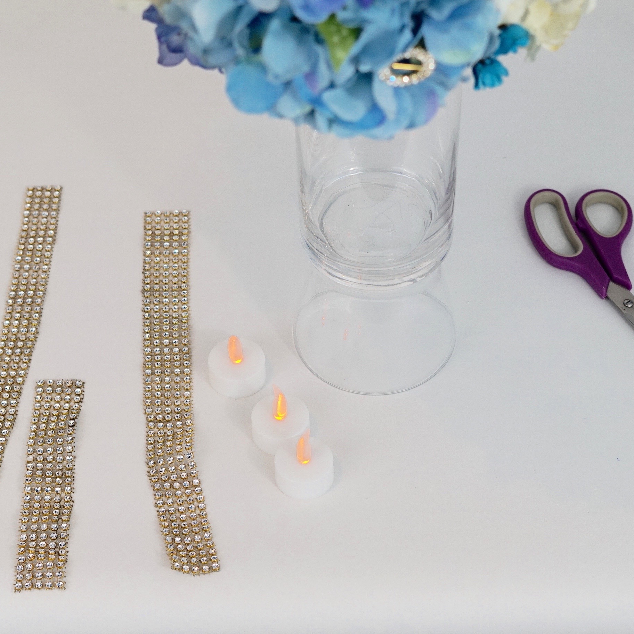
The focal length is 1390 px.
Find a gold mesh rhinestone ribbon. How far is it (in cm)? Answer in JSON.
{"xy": [0, 390], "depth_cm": 91.2}
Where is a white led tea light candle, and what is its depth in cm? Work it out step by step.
Location: (278, 421)
Edge pixels: (255, 444), (299, 400)
Size in the image = √((299 − 255)² + (444 − 400)²) = 62 px
Actual size ≈ 3.9 cm
Depth = focal length × actual size / size in the image = 1390 × 3.9 / 62 = 87.4 cm
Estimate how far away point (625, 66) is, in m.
1.105
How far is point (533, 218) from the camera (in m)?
0.990
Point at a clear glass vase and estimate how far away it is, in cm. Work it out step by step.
Location: (377, 254)
Edge pixels: (366, 393), (388, 140)
Size in the image = √((388 − 366)² + (393 − 140)²) = 254 px
Actual size ≈ 16.9 cm
Depth = focal length × actual size / size in the image = 1390 × 16.9 / 254 = 92.5 cm
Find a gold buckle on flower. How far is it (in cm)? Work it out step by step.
Location: (408, 67)
Edge pixels: (380, 79), (433, 58)
Size in the image = √((433 − 380)² + (79 − 58)²) = 57 px
Actual size ≈ 2.9 cm
Depth = focal length × actual size / size in the image = 1390 × 2.9 / 57 = 70.7 cm
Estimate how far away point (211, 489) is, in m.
0.873
